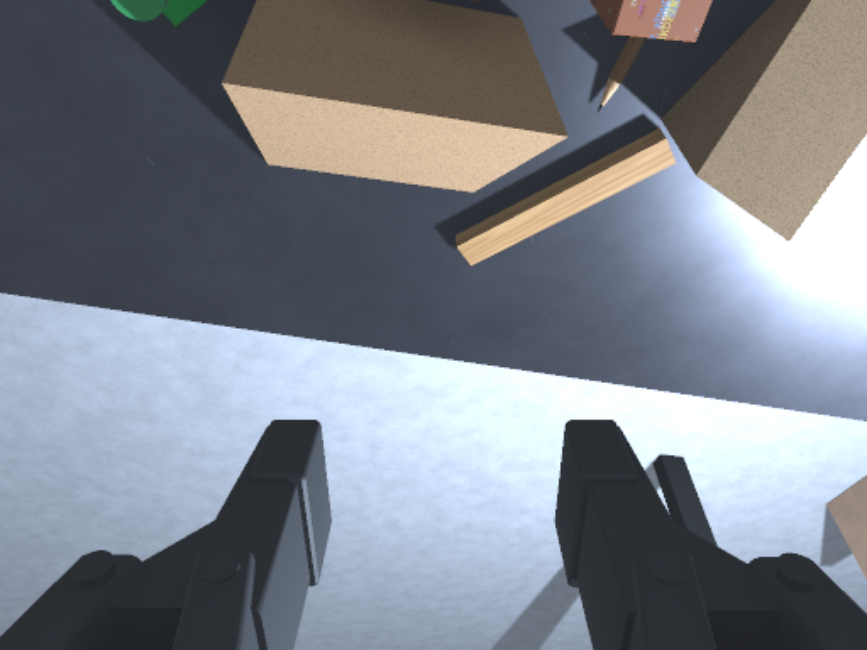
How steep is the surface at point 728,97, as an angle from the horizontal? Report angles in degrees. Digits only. 90
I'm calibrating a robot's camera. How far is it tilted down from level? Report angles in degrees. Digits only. 45
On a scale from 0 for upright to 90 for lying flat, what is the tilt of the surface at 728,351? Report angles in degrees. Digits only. 90
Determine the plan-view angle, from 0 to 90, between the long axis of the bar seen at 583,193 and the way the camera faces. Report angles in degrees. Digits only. 61
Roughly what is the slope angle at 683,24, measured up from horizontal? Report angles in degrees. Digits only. 0
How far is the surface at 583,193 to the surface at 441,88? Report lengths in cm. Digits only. 19.1
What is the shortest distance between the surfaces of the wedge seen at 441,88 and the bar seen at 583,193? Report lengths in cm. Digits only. 2.6
